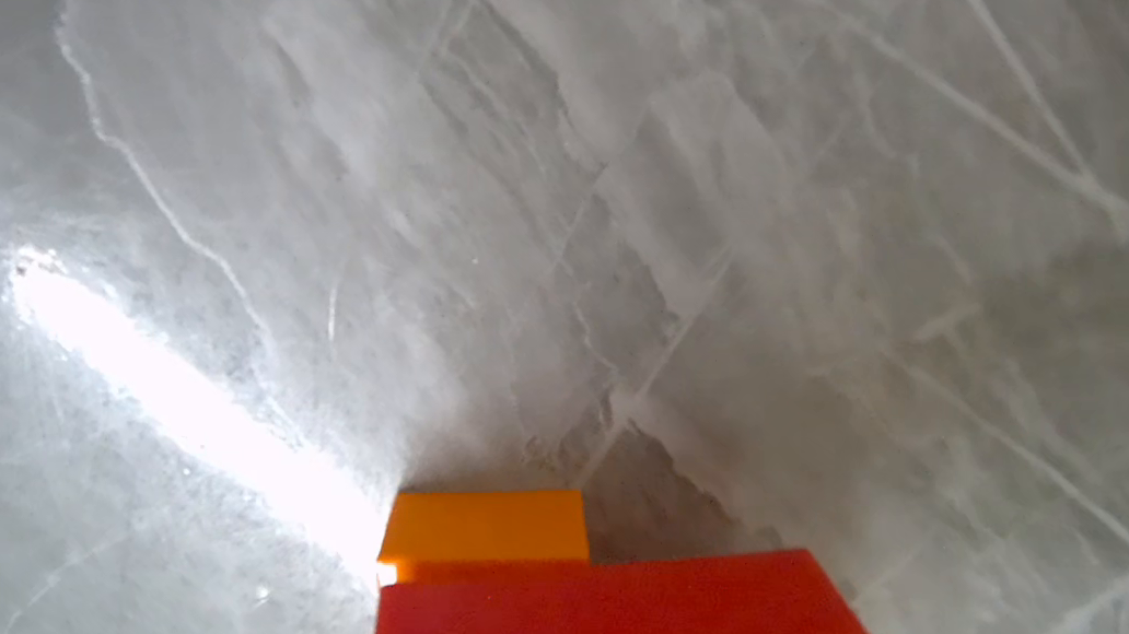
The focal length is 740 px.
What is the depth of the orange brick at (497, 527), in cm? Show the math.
Real size ≈ 3.2 cm
Opposite edges: (384, 539), (586, 519)
Apparent size = √((586 − 384)² + (539 − 519)²) = 203 px
Depth = focal length × real size ÷ apparent size = 740 × 3.2 ÷ 203 = 11.7 cm
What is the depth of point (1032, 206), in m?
0.115
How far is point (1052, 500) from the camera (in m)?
0.132
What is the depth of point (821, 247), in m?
0.116
